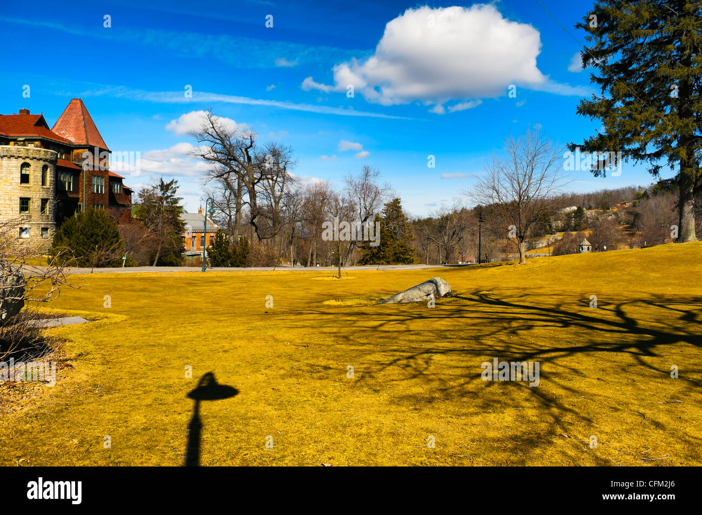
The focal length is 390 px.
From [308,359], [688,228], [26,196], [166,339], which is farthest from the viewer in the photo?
[26,196]

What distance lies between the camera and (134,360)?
23.7 feet

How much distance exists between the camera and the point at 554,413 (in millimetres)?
4969

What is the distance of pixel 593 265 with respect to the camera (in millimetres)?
27812

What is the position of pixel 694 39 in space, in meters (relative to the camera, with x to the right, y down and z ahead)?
(23.00, -14.62, 26.34)

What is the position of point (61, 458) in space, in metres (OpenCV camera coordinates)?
(-2.87, 1.99, 3.90)

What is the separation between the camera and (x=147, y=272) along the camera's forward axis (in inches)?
1168

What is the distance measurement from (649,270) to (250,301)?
2333cm

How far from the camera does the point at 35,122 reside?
4331 centimetres

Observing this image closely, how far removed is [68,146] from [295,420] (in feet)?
179

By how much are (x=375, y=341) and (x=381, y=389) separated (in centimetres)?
294

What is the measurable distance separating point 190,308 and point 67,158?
44354 mm

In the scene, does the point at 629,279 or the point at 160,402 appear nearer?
the point at 160,402

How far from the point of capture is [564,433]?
14.5ft

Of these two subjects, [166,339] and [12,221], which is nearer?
[12,221]

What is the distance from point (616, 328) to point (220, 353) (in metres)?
9.55

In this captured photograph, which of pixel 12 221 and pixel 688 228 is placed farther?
pixel 688 228

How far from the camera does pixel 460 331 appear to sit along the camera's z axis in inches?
383

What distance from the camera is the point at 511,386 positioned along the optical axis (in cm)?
588

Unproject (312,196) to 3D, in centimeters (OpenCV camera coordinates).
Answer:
(-625, -1001, 6450)

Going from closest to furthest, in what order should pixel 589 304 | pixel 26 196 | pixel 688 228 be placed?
pixel 589 304 → pixel 688 228 → pixel 26 196

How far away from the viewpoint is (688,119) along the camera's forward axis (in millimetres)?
26422

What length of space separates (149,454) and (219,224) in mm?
69548
